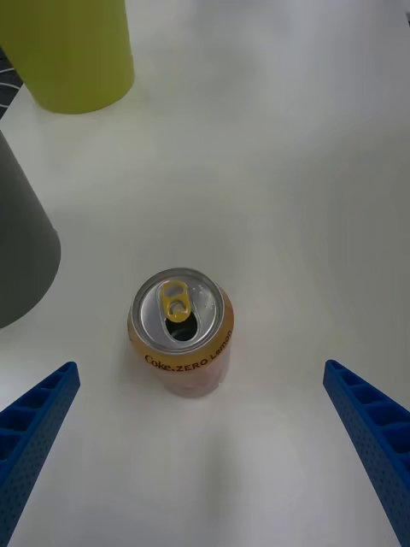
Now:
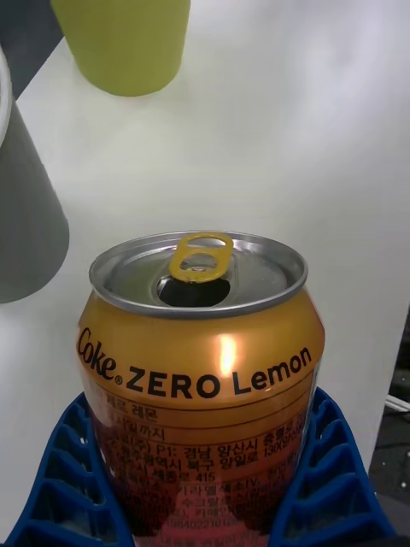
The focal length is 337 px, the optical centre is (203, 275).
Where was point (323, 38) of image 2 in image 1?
[256, 21]
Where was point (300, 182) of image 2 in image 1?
[283, 128]
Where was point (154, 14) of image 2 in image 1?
[88, 8]
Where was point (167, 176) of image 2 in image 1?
[147, 162]
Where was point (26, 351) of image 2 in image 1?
[33, 373]
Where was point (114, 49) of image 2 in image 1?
[61, 59]
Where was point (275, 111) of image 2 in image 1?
[234, 83]
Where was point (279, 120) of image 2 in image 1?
[241, 88]
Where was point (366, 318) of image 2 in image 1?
out of view
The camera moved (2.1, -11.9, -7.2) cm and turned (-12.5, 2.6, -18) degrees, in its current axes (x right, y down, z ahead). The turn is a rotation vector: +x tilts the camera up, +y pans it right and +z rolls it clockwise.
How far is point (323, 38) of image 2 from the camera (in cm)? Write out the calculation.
Same point in image 1: (256, 21)
Lens distortion: small
Corrected for the turn = (256, 21) rotated by (12.5, -2.6, 18) degrees = (354, -78)
Disparity in y = -78 - 38 = -116 px
Pixels from centre = -78 - 275 = -353 px
Depth = (focal length · move down - pixels from centre · move ahead) / disparity = (337 · (-11.9) - (-353) · (-7.2)) / (-116) = (-4010.3 - 2541.6) / (-116) = -6551.9 / (-116) = 56.5 cm
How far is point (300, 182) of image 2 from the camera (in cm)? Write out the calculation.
Same point in image 1: (283, 128)
Lens distortion: small
Corrected for the turn = (283, 128) rotated by (12.5, -2.6, 18) degrees = (334, 69)
Disparity in y = 69 - 182 = -113 px
Pixels from centre = 69 - 275 = -206 px
Depth = (focal length · move down - pixels from centre · move ahead) / disparity = (337 · (-11.9) - (-206) · (-7.2)) / (-113) = (-4010.3 - 1483.2) / (-113) = -5493.5 / (-113) = 48.6 cm
